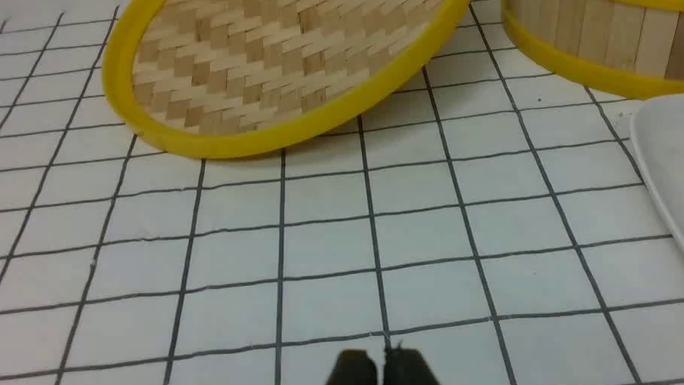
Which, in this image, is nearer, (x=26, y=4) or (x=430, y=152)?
(x=430, y=152)

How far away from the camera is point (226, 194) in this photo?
14.62 inches

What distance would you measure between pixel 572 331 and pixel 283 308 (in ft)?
0.41

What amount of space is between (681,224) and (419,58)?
0.16 metres

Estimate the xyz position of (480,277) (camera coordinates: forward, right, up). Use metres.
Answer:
(0.311, 0.064, -0.039)

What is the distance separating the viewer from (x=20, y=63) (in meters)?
0.50

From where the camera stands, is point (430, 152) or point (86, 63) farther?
point (86, 63)

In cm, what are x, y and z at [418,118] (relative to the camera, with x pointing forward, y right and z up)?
(41.7, 4.7, 4.5)

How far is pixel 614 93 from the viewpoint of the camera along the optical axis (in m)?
0.42

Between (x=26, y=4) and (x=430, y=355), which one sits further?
(x=26, y=4)

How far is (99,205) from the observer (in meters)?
0.37

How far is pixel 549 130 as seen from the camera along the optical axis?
0.40 m

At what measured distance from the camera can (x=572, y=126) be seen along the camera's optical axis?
15.71 inches

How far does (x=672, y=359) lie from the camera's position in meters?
0.27

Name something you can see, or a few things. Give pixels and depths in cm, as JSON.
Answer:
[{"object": "white grid-lined tabletop", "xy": [240, 251], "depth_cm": 33.6}]

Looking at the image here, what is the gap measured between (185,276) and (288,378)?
0.08m

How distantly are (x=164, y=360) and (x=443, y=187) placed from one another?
0.17m

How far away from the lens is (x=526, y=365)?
0.27 metres
